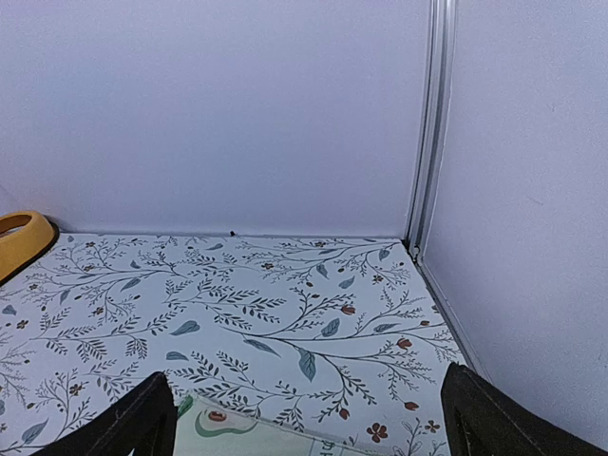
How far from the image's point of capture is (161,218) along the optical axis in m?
0.506

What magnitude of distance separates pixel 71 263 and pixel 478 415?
1.668 feet

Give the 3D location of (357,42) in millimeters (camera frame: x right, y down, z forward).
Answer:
(73, -258, 402)

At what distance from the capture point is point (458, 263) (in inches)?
15.78

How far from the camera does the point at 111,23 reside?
364mm

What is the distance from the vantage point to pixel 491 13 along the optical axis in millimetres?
280

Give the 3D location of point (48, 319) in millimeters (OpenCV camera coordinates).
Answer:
(-300, 110, 286)

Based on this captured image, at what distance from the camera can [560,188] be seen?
8.52 inches

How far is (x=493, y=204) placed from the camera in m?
0.323

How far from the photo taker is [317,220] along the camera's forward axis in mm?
520

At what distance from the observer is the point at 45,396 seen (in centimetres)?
19.9

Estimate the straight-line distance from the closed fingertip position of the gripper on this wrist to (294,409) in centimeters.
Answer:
16.7

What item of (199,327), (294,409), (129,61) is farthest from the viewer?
(129,61)

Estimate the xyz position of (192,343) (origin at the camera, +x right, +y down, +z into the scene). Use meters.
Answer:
(-0.111, 0.115, 0.290)

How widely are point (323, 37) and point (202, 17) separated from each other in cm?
17.4

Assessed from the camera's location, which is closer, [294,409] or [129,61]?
[294,409]

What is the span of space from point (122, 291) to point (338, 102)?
387 millimetres

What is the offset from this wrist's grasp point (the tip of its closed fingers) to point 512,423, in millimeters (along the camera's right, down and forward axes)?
(48, -6, -37)

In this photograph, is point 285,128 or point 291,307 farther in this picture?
point 285,128

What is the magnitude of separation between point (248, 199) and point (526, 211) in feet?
1.262

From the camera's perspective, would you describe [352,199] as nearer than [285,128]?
No

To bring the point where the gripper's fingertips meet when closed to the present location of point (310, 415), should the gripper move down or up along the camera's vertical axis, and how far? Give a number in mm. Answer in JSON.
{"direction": "down", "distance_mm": 97}

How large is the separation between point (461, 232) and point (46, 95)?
68.9 centimetres

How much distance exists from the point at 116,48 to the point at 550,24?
549mm

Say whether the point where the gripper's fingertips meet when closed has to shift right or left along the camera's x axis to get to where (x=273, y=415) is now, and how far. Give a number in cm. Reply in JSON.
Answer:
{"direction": "left", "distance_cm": 2.7}

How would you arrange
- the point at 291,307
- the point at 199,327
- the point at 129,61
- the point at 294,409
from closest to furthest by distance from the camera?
the point at 294,409, the point at 199,327, the point at 291,307, the point at 129,61

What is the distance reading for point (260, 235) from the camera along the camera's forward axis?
1.723 feet
